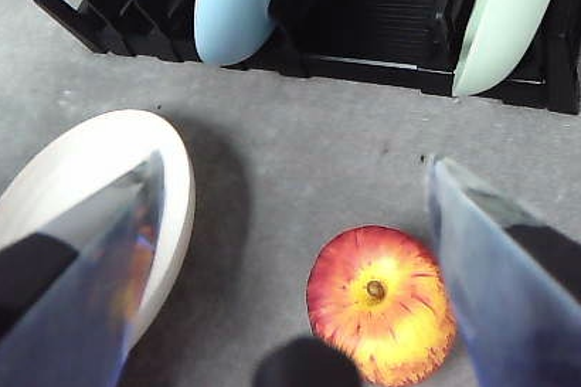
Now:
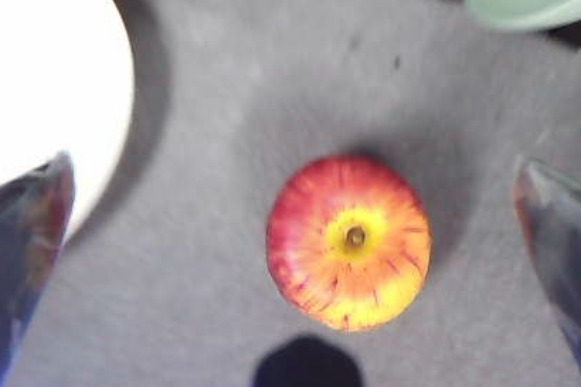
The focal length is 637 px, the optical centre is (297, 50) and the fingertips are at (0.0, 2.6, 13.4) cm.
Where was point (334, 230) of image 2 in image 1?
[358, 288]
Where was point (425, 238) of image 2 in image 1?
[434, 282]
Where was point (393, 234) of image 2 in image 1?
[404, 281]
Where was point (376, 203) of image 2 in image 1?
[387, 257]
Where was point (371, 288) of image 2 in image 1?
[389, 328]
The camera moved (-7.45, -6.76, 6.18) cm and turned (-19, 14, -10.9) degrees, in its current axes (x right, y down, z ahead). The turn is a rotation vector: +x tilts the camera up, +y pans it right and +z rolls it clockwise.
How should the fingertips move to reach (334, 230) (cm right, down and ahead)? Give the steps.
Same point in image 1: (358, 288)
Lens distortion: small
Without the rotation = (358, 288) rotated by (19, -14, 10.9) degrees = (178, 61)
Disparity in y = 61 − 230 = -169 px
Pixels from centre = 61 − 50 = 11 px
Depth = (focal length × move down − pixels from centre × move ahead) / disparity = (637 × (-6.76) − 11 × 6.18) / (-169) = (-4306.12 − 67.98) / (-169) = -4374.1 / (-169) = 25.9 cm
Right of the camera = (x − centre x) × depth / focal length = (334 − 297) × 25.9 / 637 = 1.5 cm
Down from the camera = (y − centre y) × depth / focal length = (230 − 50) × 25.9 / 637 = 7.3 cm
Offset = (right, down, depth) − fingertips = (1.5, 7.3, 25.9) − (0.0, 2.6, 13.4) = (1.5, 4.7, 12.5) cm
Between the fingers? no
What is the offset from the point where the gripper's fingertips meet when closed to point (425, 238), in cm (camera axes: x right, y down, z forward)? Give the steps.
Same point in image 1: (434, 282)
Lens distortion: small
Without the rotation = (434, 282) rotated by (19, -14, 10.9) degrees = (249, 65)
Disparity in x = 249 − 425 = -176 px
Pixels from centre = 249 − 297 = -48 px
Depth = (focal length × move right − pixels from centre × move ahead) / disparity = (637 × (-7.45) − (-48) × 6.18) / (-176) = (-4745.65 − (-296.64)) / (-176) = -4449.01 / (-176) = 25.3 cm
Right of the camera = (x − centre x) × depth / focal length = (425 − 297) × 25.3 / 637 = 5.1 cm
Down from the camera = (y − centre y) × depth / focal length = (238 − 50) × 25.3 / 637 = 7.5 cm
Offset = (right, down, depth) − fingertips = (5.1, 7.5, 25.3) − (0.0, 2.6, 13.4) = (5.1, 4.9, 11.9) cm
Between the fingers? no
